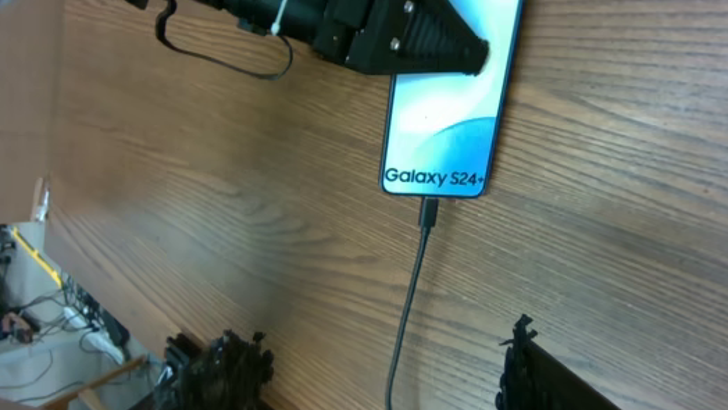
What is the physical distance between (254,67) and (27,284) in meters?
3.498

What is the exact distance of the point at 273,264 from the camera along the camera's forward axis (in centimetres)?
46.7

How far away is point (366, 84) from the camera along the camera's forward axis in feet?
1.260

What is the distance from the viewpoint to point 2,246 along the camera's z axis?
3.323 meters

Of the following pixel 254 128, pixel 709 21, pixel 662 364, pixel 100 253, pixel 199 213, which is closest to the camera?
pixel 709 21

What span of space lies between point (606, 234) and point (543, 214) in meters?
0.041

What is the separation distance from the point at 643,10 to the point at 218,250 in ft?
1.490

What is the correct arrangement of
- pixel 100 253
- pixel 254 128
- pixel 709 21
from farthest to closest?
1. pixel 100 253
2. pixel 254 128
3. pixel 709 21

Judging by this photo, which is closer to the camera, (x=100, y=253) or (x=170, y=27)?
(x=170, y=27)

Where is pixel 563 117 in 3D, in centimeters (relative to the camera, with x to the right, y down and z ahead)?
(13.3, -5.8, 29.2)

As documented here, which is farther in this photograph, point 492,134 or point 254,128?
point 254,128

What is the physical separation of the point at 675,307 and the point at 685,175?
8.0 cm

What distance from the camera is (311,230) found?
43.2cm

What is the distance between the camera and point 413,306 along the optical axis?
0.371 meters

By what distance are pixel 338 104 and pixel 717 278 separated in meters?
0.304

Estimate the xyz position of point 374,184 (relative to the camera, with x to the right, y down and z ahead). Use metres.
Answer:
(0.009, -0.018, 0.386)

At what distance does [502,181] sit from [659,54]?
0.403 feet

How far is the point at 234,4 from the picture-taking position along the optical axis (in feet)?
0.840

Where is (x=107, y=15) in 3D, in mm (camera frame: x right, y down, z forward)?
(-357, -264, 635)

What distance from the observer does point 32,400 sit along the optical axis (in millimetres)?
3045

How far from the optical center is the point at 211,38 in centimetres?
50.3

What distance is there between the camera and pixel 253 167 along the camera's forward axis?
47.5 centimetres

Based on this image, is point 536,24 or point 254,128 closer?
point 536,24
